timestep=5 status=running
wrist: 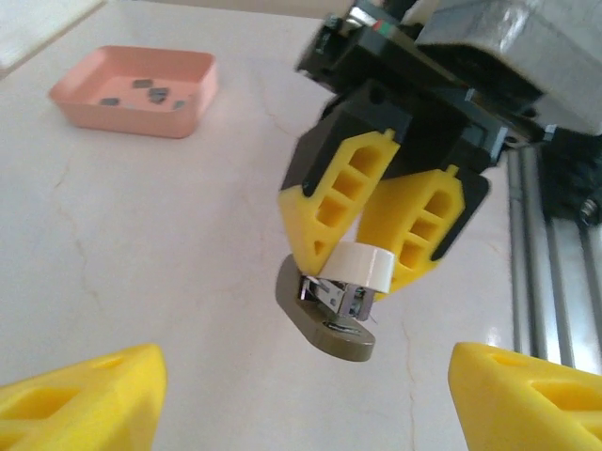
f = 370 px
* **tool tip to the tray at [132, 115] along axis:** 37.1 centimeters
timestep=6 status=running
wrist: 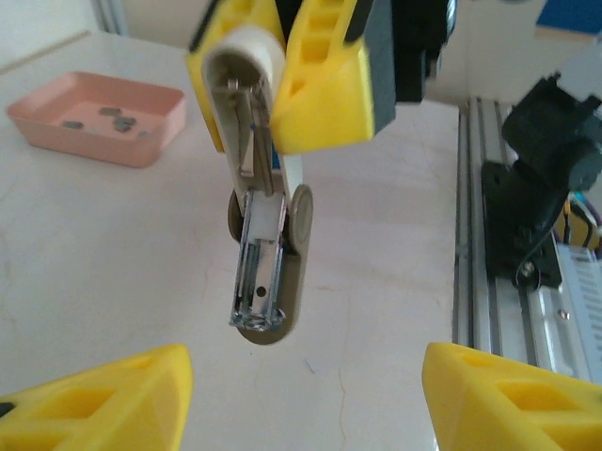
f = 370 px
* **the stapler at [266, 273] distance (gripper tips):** 5.3 centimeters
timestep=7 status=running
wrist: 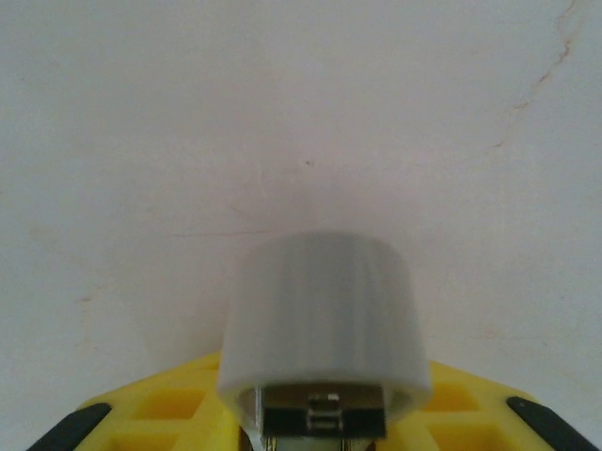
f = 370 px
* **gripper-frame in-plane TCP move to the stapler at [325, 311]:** right: 0.2 centimeters / up: 3.3 centimeters
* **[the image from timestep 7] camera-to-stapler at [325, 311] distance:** 6.0 centimeters
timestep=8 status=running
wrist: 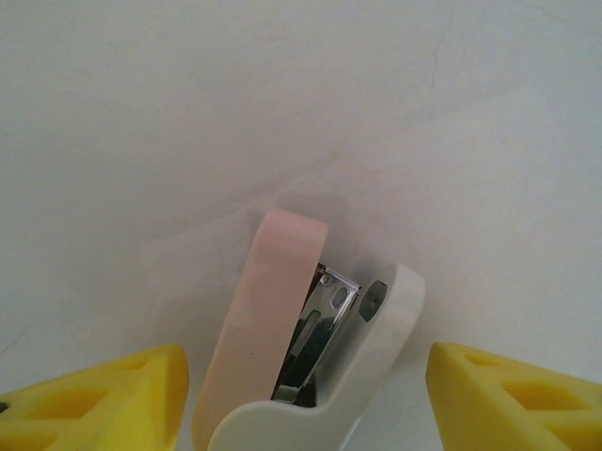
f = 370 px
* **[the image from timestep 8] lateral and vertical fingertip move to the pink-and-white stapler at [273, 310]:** left: 0.8 centimeters / up: 1.8 centimeters
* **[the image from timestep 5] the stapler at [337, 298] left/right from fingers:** right: 1.2 centimeters
